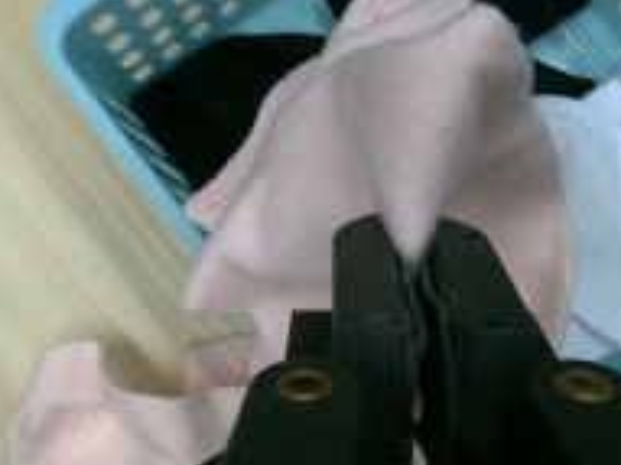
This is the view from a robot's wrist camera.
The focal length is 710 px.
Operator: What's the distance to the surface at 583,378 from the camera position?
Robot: Approximately 7.2 cm.
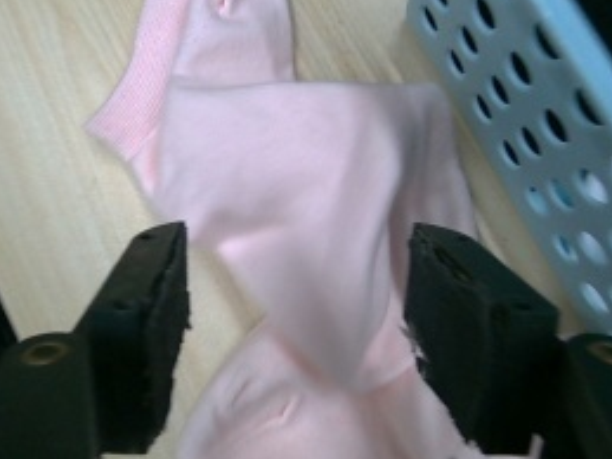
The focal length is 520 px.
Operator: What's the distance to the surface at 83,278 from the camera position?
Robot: Approximately 17.3 cm.
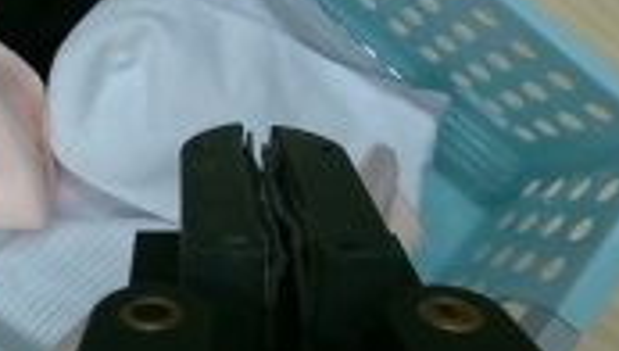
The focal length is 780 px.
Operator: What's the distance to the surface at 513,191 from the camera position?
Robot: Approximately 30.7 cm.
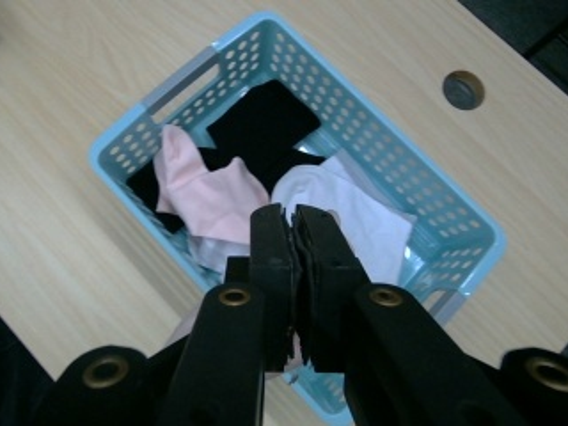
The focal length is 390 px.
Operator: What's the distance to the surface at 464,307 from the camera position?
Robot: Approximately 39.8 cm.
